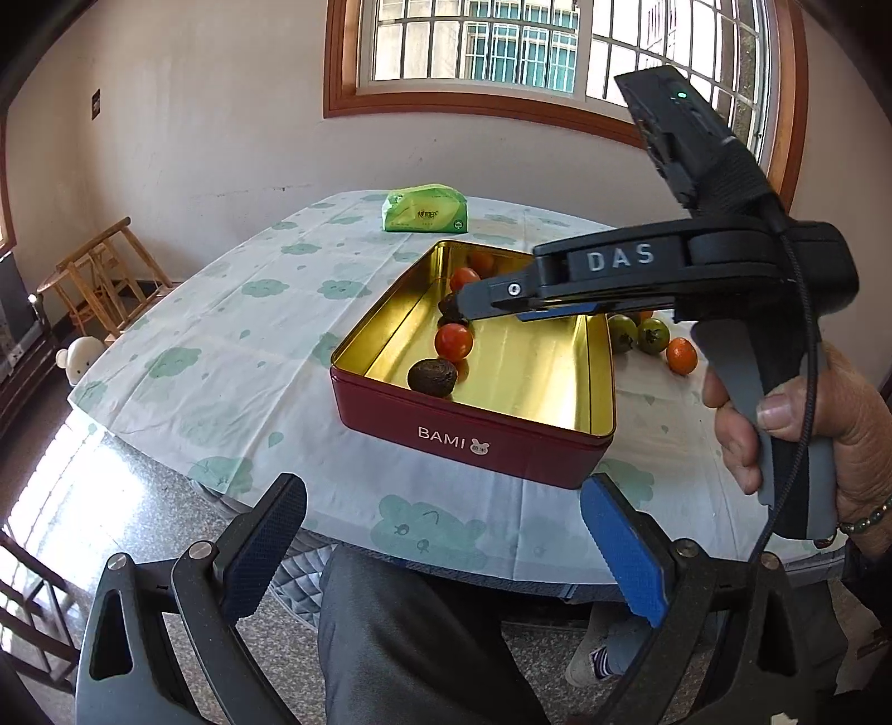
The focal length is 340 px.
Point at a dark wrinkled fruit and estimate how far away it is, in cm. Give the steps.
Pixel: (432, 376)
Edge pixels: (409, 370), (455, 382)
Apparent size = sqrt((455 - 409)^2 + (382 - 370)^2) = 48 px
Real size ≈ 3.4 cm
Distance from the camera = focal length * real size / apparent size = 340 * 3.4 / 48 = 24.1 cm
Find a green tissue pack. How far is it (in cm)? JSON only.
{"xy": [432, 207], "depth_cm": 49.2}
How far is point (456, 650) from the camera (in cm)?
16.3
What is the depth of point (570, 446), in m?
0.174
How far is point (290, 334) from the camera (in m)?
0.299
